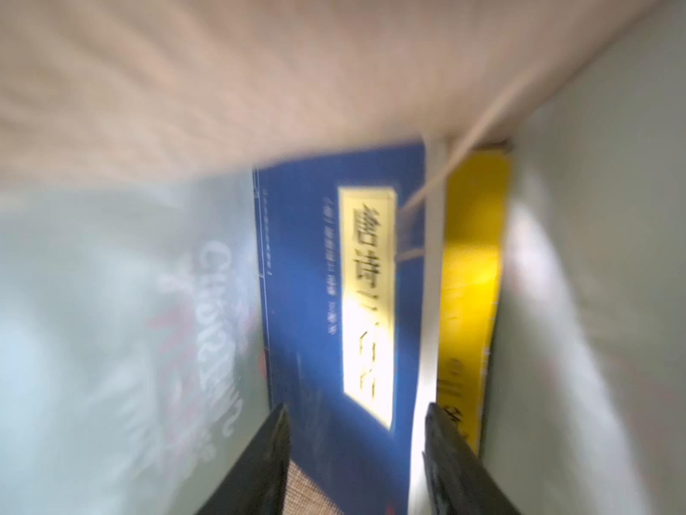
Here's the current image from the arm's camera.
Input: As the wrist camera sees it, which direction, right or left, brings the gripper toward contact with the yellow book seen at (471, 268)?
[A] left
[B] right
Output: B
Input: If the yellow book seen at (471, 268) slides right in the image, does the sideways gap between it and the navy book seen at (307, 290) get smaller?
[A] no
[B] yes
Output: A
